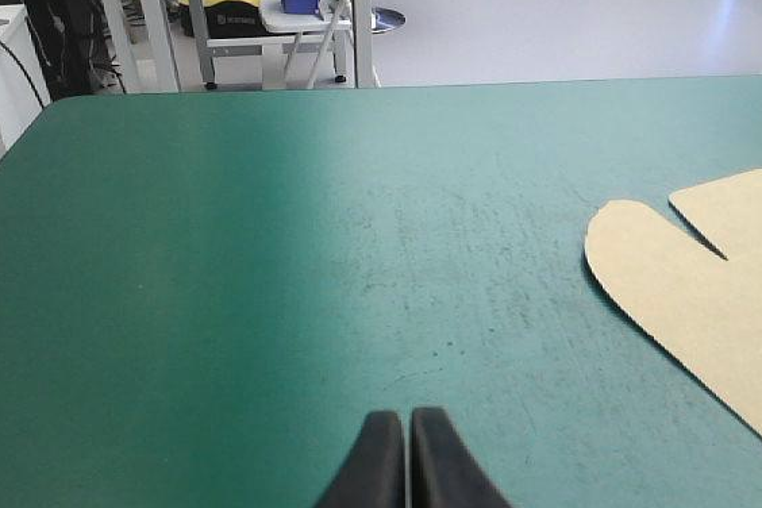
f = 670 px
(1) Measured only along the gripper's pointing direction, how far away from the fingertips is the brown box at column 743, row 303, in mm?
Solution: 303 mm
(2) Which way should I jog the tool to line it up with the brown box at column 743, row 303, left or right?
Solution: Right
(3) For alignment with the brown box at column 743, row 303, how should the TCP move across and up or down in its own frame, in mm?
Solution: 225 mm to the right / 96 mm down
